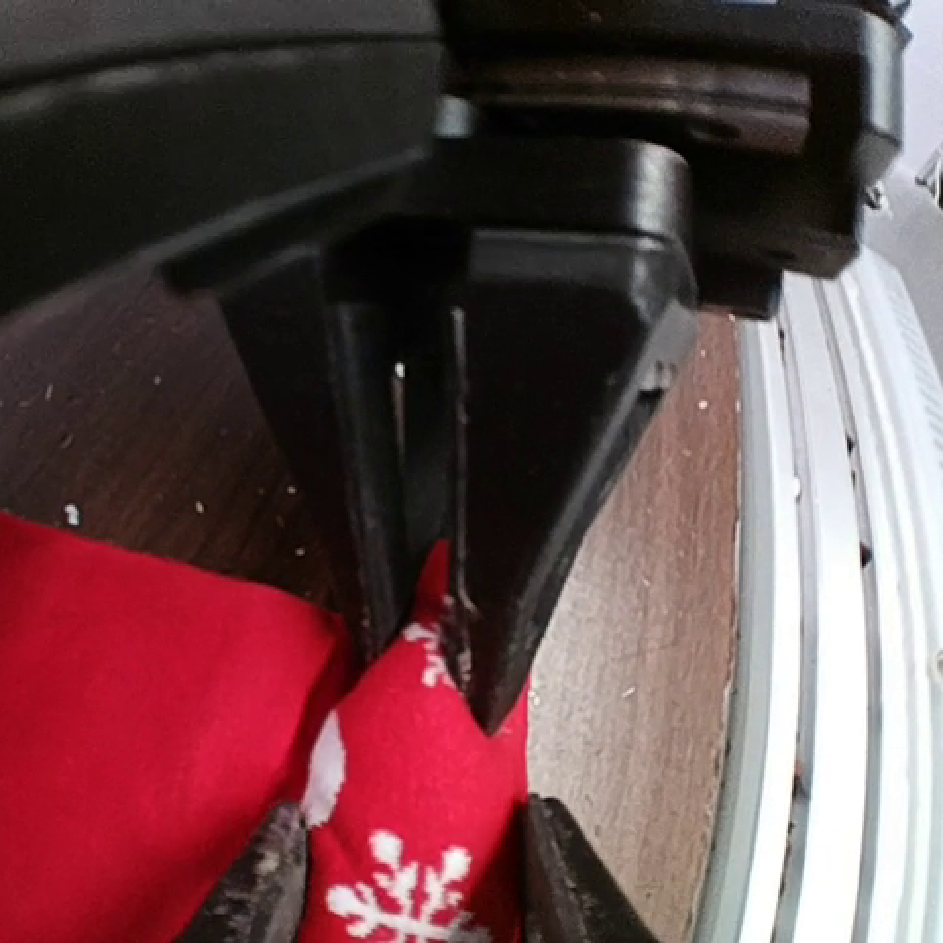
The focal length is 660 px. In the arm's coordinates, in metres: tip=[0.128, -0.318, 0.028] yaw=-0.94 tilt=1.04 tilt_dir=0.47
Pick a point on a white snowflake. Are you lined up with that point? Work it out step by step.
White snowflake: at (415, 633)
Spot straight below the gripper: (415, 827)
Error right in the picture ≈ -0.003 m
Error up in the picture ≈ 0.028 m
Picture right, in the arm's axes = (cos(yaw), sin(yaw)) = (cos(-0.94), sin(-0.94)) = (0.590, -0.808)
Picture up, in the arm's axes = (-sin(yaw), cos(yaw)) = (0.808, 0.590)
Move = error right × picture right + error up × picture up = -0.003 × (0.590, -0.808) + 0.028 × (0.808, 0.590) = (0.021, 0.019) m
New position = tip + move = (0.128, -0.318) + (0.021, 0.019) = (0.149, -0.299) m
Length of the move = √(0.021² + 0.019²) = 0.028 m
Lined up (within 0.02 m)? 0.028 ≥ 0.02, so no
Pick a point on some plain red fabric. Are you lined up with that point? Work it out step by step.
Plain red fabric: at (34, 727)
Spot straight below the gripper: (415, 827)
Error right in the picture ≈ -0.065 m
Error up in the picture ≈ 0.011 m
Picture right, in the arm's axes = (cos(yaw), sin(yaw)) = (cos(-0.94), sin(-0.94)) = (0.590, -0.808)
Picture up, in the arm's axes = (-sin(yaw), cos(yaw)) = (0.808, 0.590)
Move = error right × picture right + error up × picture up = -0.065 × (0.590, -0.808) + 0.011 × (0.808, 0.590) = (-0.029, 0.059) m
New position = tip + move = (0.128, -0.318) + (-0.029, 0.059) = (0.099, -0.259) m
Length of the move = √((-0.029)² + 0.059²) = 0.066 m
Lined up (within 0.02 m)? 0.066 ≥ 0.02, so no
